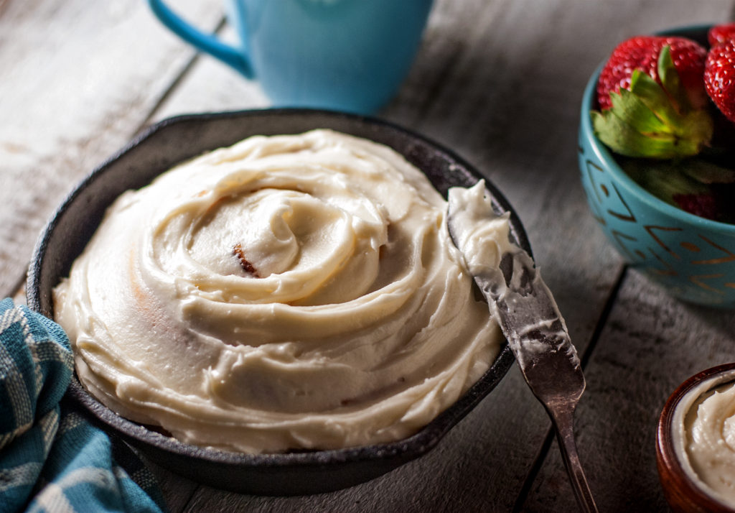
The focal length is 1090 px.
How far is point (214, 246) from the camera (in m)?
0.360
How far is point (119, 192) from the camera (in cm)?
40.4
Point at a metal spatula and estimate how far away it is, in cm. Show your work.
Location: (535, 342)
Edge pixels: (451, 197), (597, 510)
Size in pixels = √((597 - 451)² + (510 - 197)²) = 345 px
True size ≈ 11.0 cm
Depth = focal length × true size / size in pixels = 1090 × 11.0 / 345 = 34.8 cm
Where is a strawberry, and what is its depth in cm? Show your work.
Location: (653, 99)
Edge pixels: (647, 156), (661, 36)
Size in pixels = √((661 - 647)² + (156 - 36)²) = 121 px
True size ≈ 4.2 cm
Depth = focal length × true size / size in pixels = 1090 × 4.2 / 121 = 37.8 cm
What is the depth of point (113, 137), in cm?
48.0
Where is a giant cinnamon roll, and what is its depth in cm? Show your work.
Location: (278, 299)
Edge pixels: (57, 303), (484, 303)
Size in pixels = 484 - 57 = 427 px
True size ≈ 13.6 cm
Depth = focal length × true size / size in pixels = 1090 × 13.6 / 427 = 34.7 cm
